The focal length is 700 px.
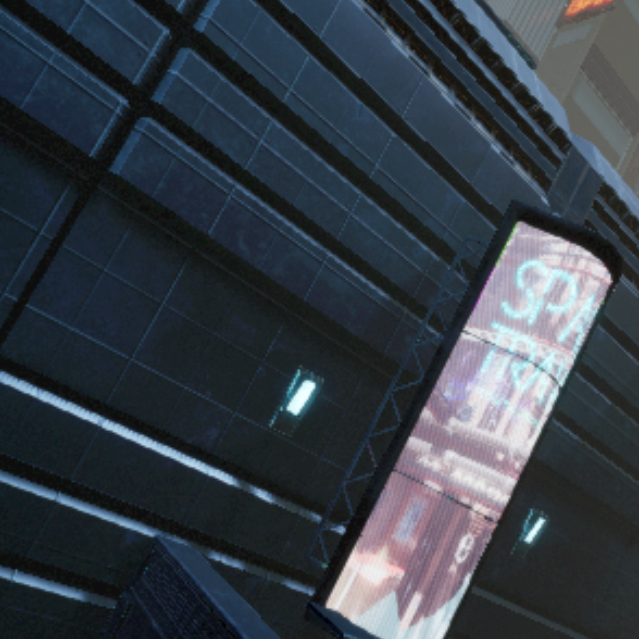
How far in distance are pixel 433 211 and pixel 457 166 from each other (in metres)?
0.77

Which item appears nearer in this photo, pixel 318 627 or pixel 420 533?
pixel 318 627

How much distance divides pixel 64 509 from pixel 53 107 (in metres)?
4.28

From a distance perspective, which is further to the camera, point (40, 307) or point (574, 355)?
point (574, 355)

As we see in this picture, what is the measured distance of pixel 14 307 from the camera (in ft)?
25.6

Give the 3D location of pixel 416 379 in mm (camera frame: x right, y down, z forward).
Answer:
(1450, 917, 10112)

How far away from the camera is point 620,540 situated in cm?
1328

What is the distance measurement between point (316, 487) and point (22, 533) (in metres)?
3.79

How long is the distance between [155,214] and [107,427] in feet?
8.19

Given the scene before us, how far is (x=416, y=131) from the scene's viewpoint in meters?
9.69

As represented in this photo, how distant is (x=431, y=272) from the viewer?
10031 mm

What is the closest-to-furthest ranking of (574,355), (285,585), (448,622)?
(285,585), (448,622), (574,355)

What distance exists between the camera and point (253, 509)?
8939 millimetres

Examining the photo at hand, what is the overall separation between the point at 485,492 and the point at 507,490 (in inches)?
19.9

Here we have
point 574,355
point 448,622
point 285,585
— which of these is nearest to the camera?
point 285,585

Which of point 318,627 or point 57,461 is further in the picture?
point 318,627

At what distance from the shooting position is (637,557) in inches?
537

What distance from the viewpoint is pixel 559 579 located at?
1247cm

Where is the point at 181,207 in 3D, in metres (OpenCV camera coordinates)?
(-1.54, -1.23, 8.17)

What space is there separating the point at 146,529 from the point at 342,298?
3816mm

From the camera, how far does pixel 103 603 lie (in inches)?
319

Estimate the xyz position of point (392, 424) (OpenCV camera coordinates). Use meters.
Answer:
(1.11, 1.61, 10.20)

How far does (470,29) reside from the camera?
10.6 metres
